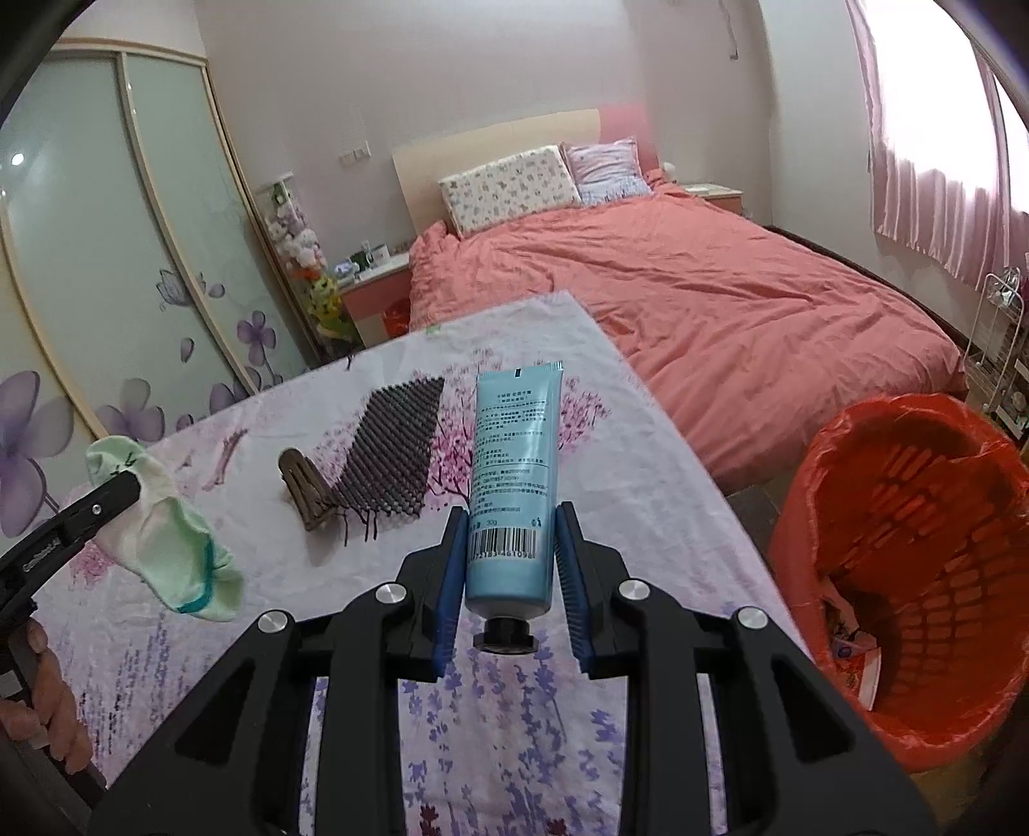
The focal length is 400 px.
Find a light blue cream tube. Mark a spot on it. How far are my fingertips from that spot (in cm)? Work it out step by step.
Where the fingertips would meet: at (518, 528), depth ≈ 12.9 cm
Light blue cream tube: at (509, 582), depth ≈ 9.5 cm
Forward = object depth - fingertip depth = 9.5 - 12.9 = -3.4 cm
Right of the fingertips ≈ -0.3 cm
Down from the fingertips ≈ 0.5 cm
Straight-line distance = √(forward² + right² + down²) = √((-3.4)² + (-0.3)² + 0.5²) = 3.4 cm
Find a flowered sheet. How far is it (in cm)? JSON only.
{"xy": [512, 747], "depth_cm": 12.8}
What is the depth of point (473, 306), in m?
1.108
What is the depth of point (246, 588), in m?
0.217
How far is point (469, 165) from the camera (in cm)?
175.0
